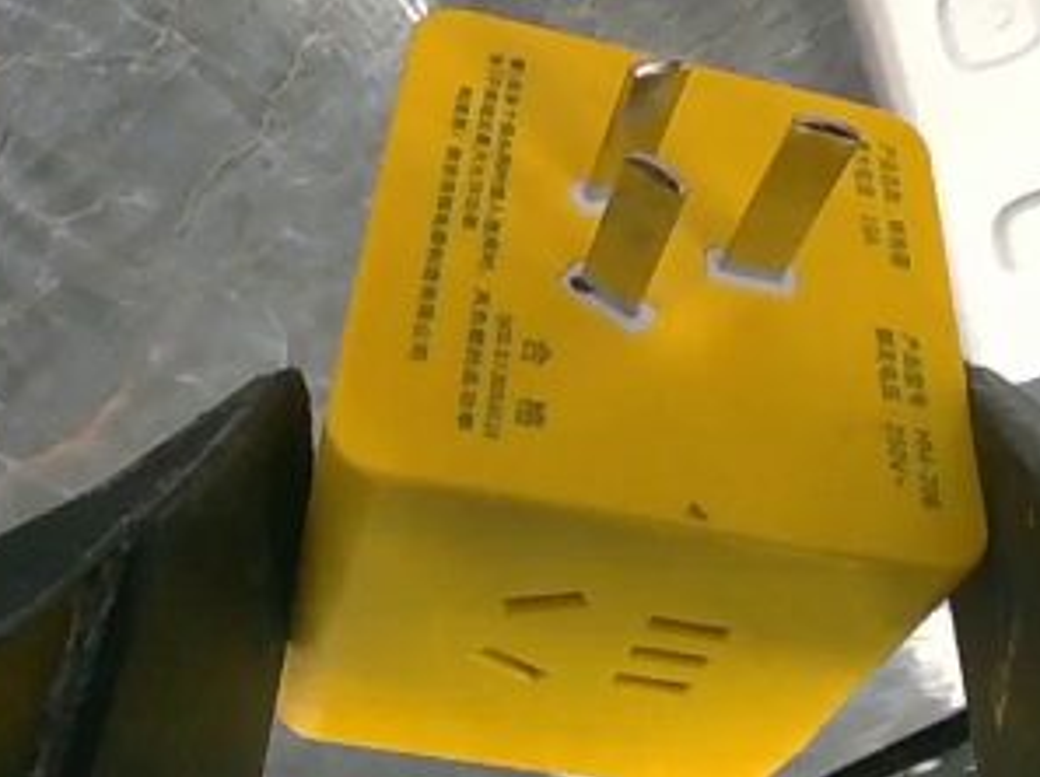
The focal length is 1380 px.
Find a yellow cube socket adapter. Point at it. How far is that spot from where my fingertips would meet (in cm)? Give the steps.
Where the fingertips would meet: at (627, 397), depth ≈ 14.9 cm
Yellow cube socket adapter: at (642, 484), depth ≈ 11.6 cm
Ahead = object depth − fingertip depth = 11.6 − 14.9 = -3.3 cm
Right of the fingertips ≈ 0.2 cm
Down from the fingertips ≈ 0.3 cm
Straight-line distance = √(ahead² + right² + down²) = √((-3.3)² + 0.2² + 0.3²) = 3.3 cm
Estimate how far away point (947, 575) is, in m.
0.122
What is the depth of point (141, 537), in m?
0.097
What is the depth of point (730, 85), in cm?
14.6
